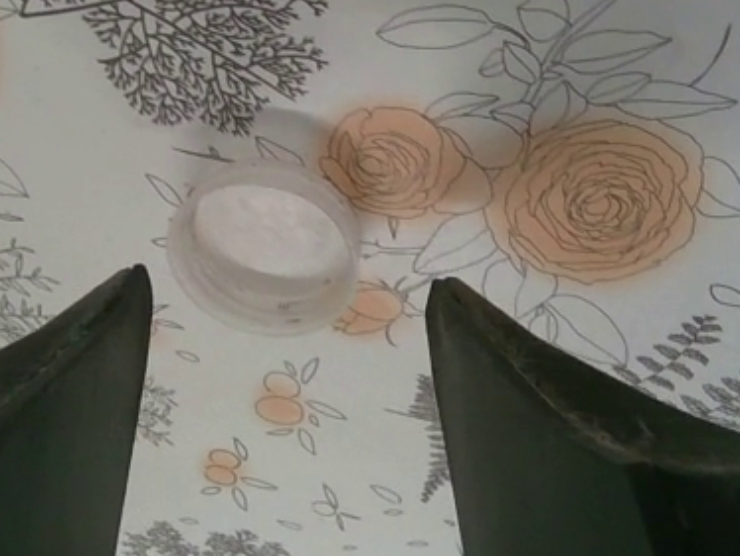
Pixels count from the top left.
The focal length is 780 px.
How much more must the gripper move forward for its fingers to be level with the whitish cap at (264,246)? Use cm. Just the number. 2.2
